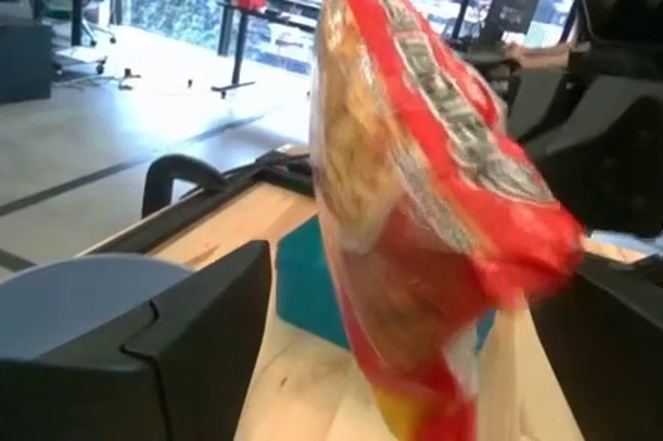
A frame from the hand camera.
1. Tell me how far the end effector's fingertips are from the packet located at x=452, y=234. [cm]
2.4
